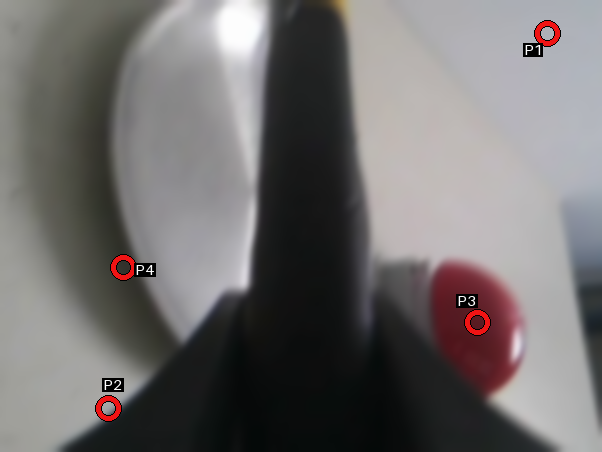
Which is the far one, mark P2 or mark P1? Mark P1.
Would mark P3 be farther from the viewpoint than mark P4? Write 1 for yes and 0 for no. 1
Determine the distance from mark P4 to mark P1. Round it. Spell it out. Fifty-four centimetres.
